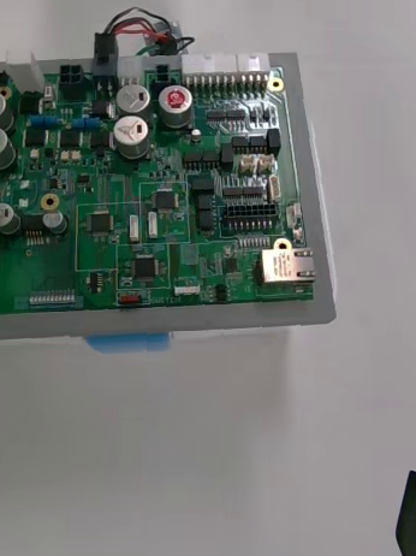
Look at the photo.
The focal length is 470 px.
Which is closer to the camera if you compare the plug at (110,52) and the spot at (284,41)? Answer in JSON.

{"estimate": "plug at (110,52)"}

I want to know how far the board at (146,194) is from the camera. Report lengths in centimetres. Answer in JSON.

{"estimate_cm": 24.5}

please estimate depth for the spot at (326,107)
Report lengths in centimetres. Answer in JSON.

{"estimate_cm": 43.5}

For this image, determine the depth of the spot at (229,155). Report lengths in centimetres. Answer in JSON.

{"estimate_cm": 24.6}

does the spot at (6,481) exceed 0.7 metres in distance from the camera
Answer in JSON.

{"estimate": false}

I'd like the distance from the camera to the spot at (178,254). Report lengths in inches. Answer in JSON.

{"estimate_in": 9.3}

